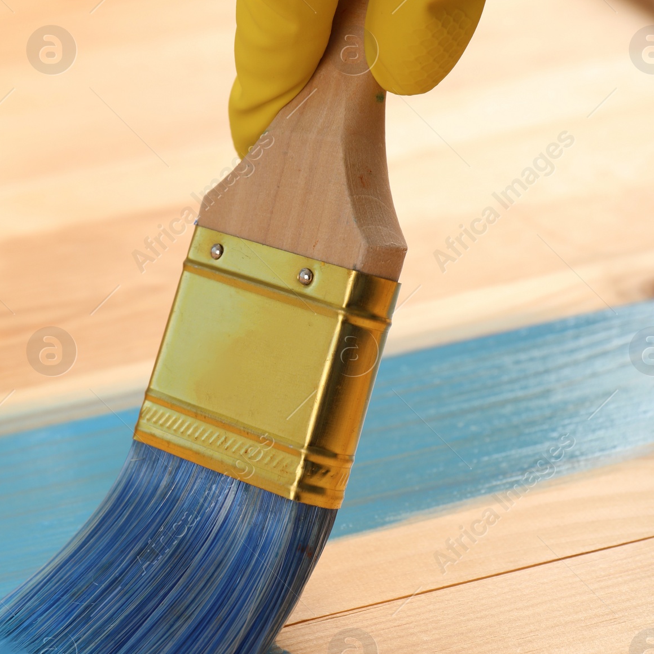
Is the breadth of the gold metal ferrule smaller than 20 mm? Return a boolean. false
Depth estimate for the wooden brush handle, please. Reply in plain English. About 430 mm.
